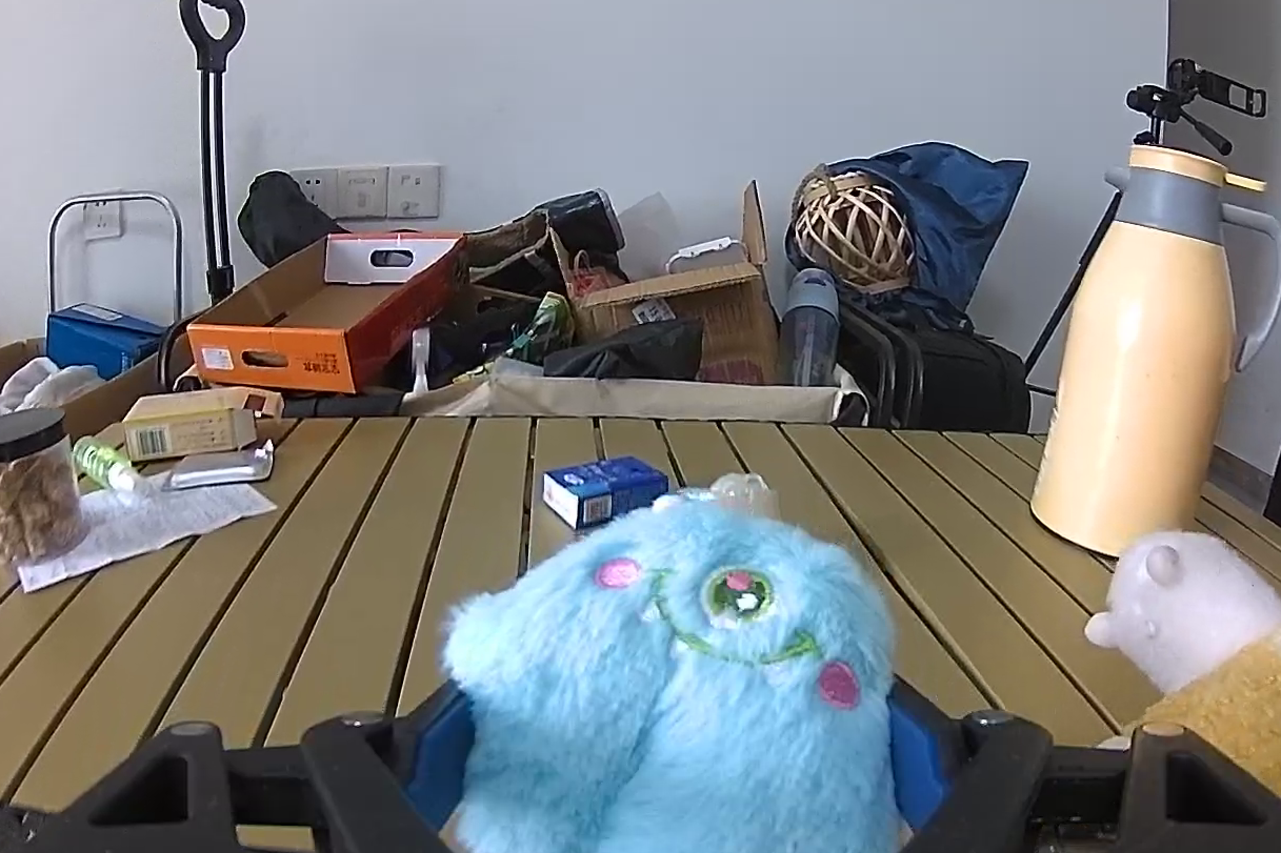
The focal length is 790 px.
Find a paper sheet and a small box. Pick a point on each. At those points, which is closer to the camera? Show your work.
Paper sheet: at (126, 528), depth ≈ 47.6 cm
Small box: at (588, 494), depth ≈ 53.0 cm
Depths: 47.6 < 53.0
Answer: paper sheet
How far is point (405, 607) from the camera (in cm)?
42.8
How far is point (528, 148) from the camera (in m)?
1.17
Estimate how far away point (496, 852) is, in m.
0.11
